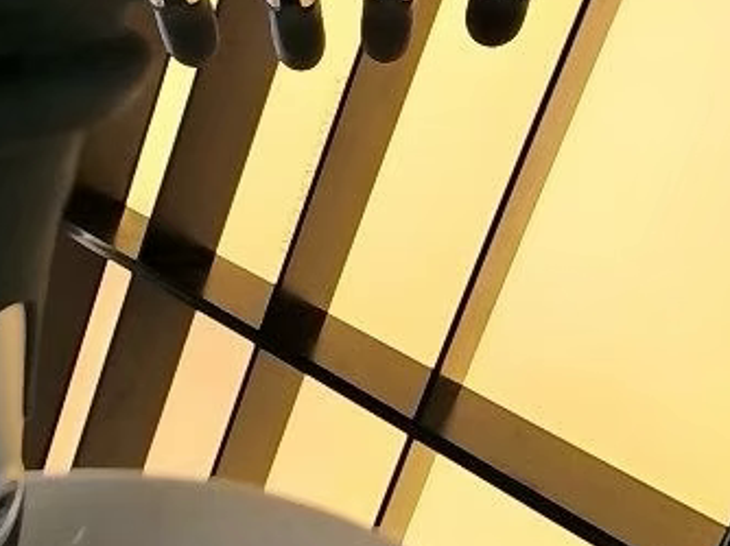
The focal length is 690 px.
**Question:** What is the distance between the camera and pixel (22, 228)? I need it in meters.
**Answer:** 0.055m.

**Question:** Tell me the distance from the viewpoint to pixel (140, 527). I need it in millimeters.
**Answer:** 127mm.

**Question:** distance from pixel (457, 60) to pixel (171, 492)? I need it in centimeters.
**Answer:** 61.9cm.

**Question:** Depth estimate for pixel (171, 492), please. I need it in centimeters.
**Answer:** 13.5cm.

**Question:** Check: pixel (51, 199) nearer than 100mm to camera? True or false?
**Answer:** True.

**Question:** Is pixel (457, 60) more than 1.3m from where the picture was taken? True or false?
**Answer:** False.

